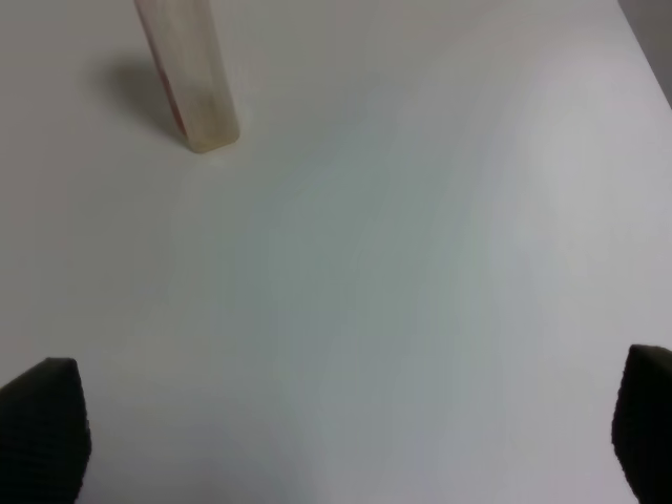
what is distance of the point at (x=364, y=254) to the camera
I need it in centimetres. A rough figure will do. 46
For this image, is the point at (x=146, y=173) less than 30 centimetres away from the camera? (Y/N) N
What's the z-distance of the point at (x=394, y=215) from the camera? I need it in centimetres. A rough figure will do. 48
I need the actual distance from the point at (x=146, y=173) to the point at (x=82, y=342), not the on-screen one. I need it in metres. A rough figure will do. 0.16
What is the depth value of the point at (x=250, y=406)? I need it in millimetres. 392
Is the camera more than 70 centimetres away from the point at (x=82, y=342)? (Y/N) N
